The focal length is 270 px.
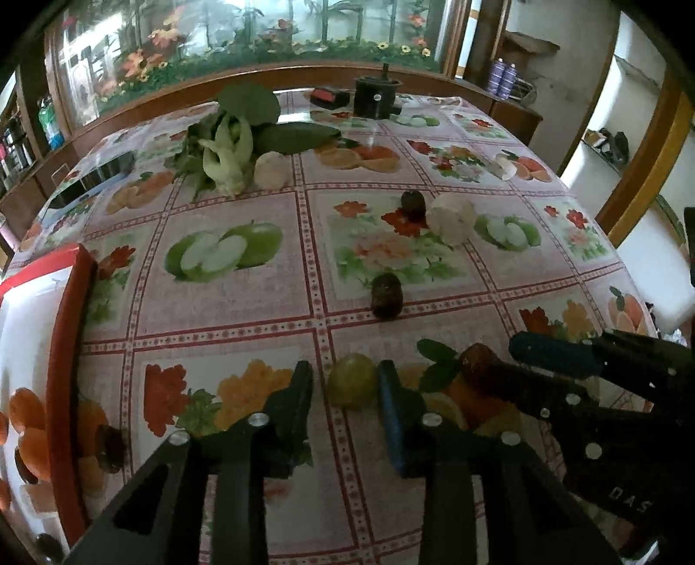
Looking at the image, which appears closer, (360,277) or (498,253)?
(360,277)

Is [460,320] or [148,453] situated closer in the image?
[148,453]

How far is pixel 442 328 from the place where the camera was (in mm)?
148

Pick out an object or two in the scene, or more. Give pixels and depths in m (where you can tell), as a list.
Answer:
- red tray [65, 348]
- green grape [352, 386]: 0.109 m
- bench [243, 304]: 0.144 m

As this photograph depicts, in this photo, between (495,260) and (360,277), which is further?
(495,260)

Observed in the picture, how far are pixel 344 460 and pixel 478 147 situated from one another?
1.265ft

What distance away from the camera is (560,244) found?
0.664ft

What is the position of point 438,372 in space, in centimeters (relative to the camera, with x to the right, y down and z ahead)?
(5.1, 3.9, 13.3)

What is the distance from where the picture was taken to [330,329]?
0.464ft

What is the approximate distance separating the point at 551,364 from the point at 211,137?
307 mm

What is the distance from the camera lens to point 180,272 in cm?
15.3

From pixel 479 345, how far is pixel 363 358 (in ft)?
0.222

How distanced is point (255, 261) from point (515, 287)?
18.6 cm

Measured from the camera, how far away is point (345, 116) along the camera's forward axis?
31.4 cm

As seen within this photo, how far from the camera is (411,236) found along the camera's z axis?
7.28 inches

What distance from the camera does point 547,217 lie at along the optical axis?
222mm

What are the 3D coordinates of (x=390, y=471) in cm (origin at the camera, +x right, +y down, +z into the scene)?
(2.2, 8.0, 10.5)

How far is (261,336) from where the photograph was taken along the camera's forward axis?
0.136m
